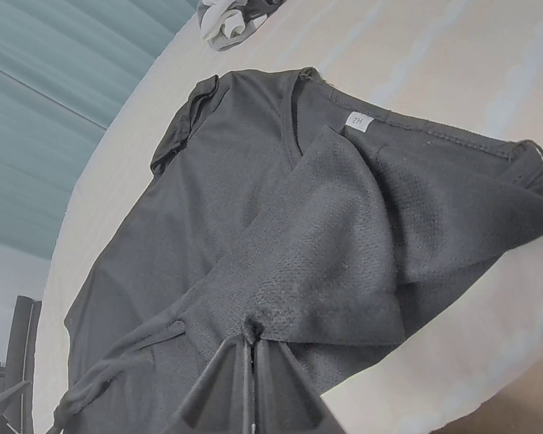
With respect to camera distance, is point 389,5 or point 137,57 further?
point 137,57

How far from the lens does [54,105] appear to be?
3.819 ft

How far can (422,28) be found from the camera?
0.15 meters

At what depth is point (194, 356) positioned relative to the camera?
170 millimetres

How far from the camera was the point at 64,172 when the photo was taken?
1.50 metres

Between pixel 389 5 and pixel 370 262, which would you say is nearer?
pixel 370 262

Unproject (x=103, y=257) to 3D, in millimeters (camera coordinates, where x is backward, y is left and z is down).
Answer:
(-369, 290, 74)

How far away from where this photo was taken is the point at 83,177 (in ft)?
3.62

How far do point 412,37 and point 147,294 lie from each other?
0.34 metres

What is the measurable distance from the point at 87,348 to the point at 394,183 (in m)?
0.44

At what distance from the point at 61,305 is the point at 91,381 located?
1.345 feet

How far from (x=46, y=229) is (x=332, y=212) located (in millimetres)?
2673

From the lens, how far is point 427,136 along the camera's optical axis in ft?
0.41

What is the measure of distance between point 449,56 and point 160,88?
0.68 metres

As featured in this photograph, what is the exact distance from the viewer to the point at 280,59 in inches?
10.05

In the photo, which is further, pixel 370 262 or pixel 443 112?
pixel 443 112

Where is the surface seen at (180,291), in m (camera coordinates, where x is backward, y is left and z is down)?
(-0.207, 0.081, 0.068)

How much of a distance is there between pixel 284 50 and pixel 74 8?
1.61 meters

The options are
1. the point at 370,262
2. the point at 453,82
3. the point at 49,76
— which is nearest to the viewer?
the point at 370,262

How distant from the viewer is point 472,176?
101 millimetres

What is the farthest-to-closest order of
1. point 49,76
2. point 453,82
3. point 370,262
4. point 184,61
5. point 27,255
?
point 27,255
point 49,76
point 184,61
point 453,82
point 370,262

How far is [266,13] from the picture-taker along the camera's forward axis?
32.3 centimetres

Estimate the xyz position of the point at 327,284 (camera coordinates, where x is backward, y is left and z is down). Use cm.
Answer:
(-10.5, -2.4, 2.9)
